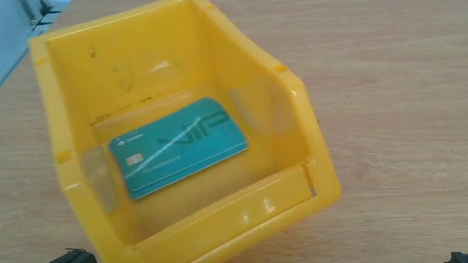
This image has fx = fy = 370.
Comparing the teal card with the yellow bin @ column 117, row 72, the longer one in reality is the yellow bin.
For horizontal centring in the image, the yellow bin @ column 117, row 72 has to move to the right.
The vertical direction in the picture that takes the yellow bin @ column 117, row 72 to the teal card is down.
